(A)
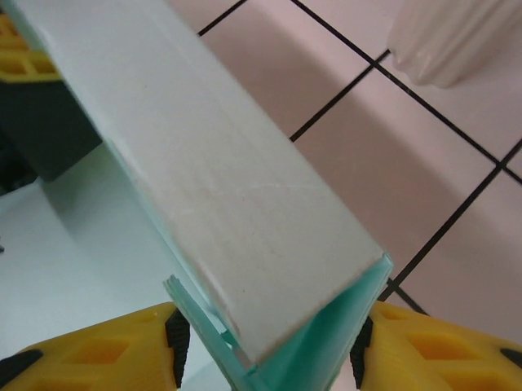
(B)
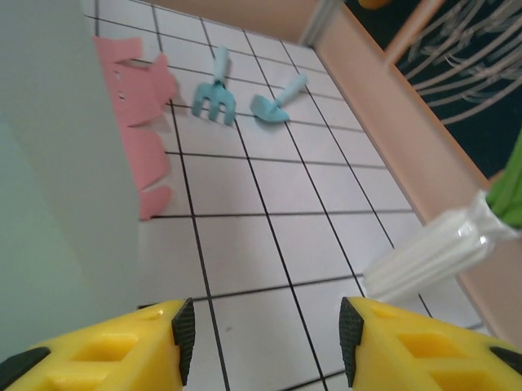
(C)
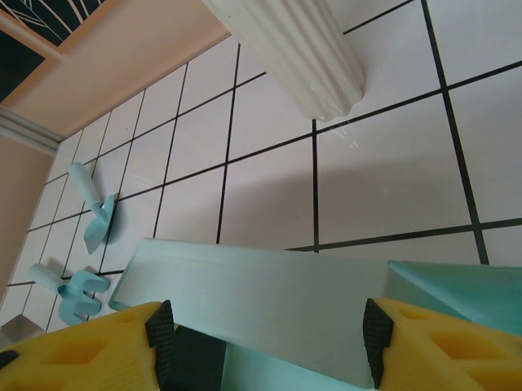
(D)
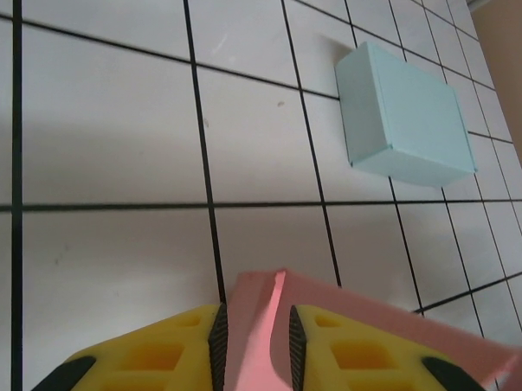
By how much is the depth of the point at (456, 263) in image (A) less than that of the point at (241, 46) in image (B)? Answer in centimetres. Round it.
50 cm
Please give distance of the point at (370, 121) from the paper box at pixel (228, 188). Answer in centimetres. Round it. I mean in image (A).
15 cm
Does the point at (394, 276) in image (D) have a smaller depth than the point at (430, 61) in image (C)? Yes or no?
no
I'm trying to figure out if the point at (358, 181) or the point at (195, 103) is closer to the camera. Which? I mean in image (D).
the point at (195, 103)
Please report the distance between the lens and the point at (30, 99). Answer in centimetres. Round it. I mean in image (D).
17 cm
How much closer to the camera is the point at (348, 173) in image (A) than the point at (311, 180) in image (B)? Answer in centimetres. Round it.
32 cm
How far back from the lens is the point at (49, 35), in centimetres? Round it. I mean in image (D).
18 cm
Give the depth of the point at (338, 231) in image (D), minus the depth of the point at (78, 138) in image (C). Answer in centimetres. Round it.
-35 cm
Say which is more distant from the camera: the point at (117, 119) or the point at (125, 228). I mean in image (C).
the point at (117, 119)
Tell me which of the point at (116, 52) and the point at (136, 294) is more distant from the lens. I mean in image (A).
the point at (136, 294)
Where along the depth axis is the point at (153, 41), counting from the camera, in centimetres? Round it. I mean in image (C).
48 cm
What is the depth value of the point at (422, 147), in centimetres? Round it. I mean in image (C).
21 cm
